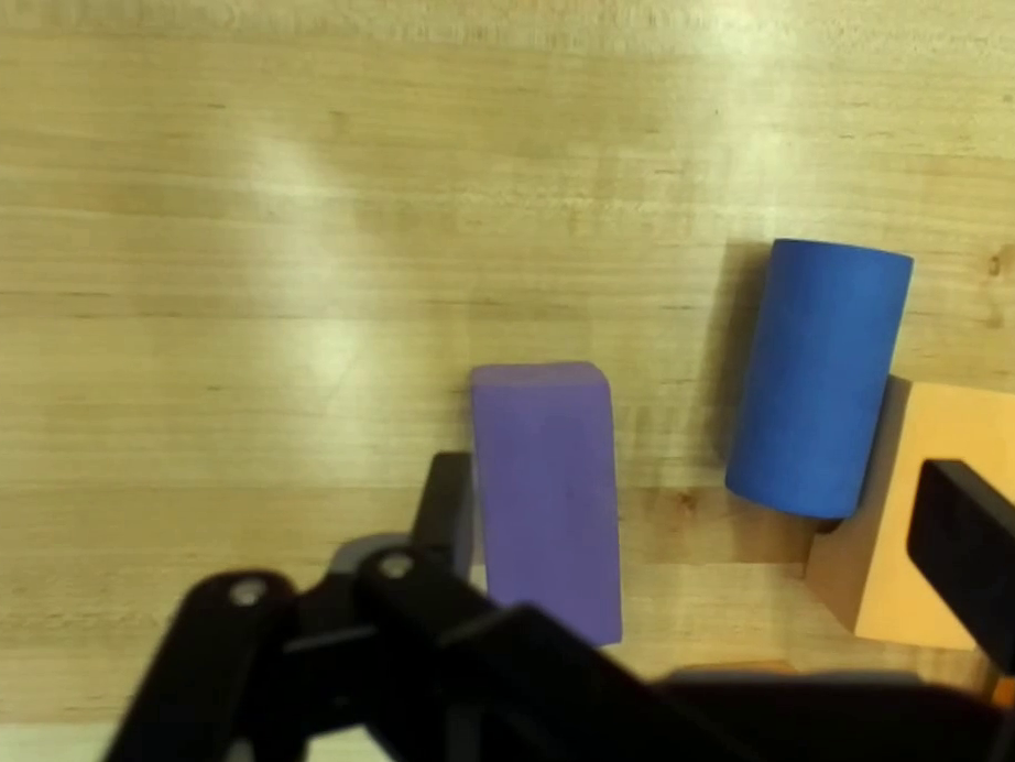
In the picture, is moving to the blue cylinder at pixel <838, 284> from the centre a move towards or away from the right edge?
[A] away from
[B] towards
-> B
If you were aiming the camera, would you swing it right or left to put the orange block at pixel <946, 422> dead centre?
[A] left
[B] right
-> B
